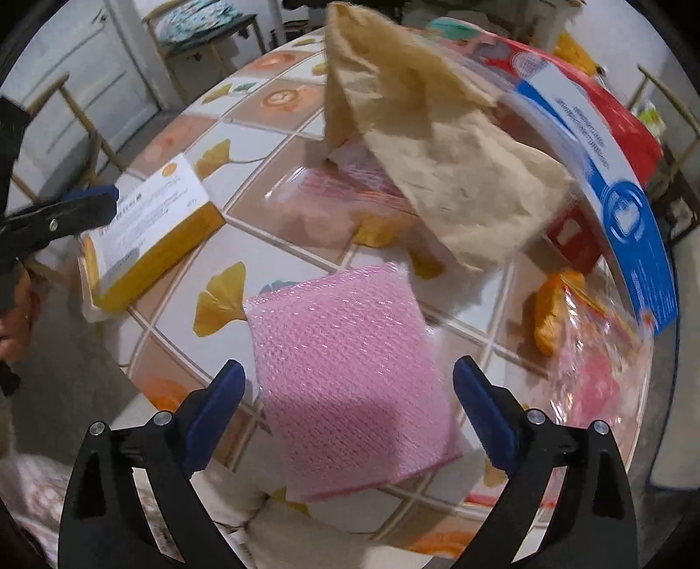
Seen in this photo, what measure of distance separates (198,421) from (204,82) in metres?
1.687

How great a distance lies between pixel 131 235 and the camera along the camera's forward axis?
5.61 inches

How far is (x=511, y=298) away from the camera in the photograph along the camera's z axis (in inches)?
5.87

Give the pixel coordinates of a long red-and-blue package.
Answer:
[613,145]

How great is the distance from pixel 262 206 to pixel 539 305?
19.5cm

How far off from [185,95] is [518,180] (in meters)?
1.648

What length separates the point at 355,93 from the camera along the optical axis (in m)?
0.118

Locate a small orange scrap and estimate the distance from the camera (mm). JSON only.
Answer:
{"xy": [551, 315], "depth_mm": 120}

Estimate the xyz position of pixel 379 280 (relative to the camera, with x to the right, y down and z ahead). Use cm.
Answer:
(1.5, -0.4, 12.5)

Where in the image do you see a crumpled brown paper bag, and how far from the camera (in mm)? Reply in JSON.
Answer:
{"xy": [438, 145], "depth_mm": 116}

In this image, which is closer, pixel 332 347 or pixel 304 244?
pixel 332 347

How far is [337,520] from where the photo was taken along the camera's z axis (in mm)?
113

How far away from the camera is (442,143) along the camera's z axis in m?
0.114

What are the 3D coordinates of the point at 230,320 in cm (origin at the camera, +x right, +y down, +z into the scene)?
(-7.1, 1.9, 15.4)

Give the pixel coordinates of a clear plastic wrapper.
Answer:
(315,193)

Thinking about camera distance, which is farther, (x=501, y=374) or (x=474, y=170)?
(x=501, y=374)

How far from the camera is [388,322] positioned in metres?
0.119

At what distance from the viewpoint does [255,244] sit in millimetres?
170

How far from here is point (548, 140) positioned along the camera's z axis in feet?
0.335

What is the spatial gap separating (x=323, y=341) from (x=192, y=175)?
0.149 meters

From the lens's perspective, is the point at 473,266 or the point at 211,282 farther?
the point at 211,282
